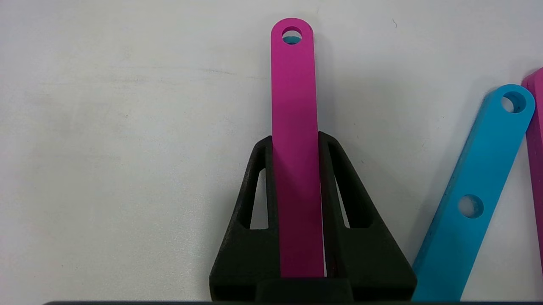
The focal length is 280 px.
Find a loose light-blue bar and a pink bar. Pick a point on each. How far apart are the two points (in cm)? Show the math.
Loose light-blue bar: pixel (475, 191), depth ≈ 11.4 cm
Pink bar: pixel (293, 126), depth ≈ 12.1 cm
Gap in the image plane ≈ 8.1 cm
Depth gap = 12.1 - 11.4 = 0.7 cm
Total distance = sqrt(gap in the image plane^2 + depth gap^2) = sqrt(8.1^2 + 0.7^2) = 8.1 cm
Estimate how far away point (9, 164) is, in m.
0.14
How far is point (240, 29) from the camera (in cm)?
14.5
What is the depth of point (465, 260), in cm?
11.0
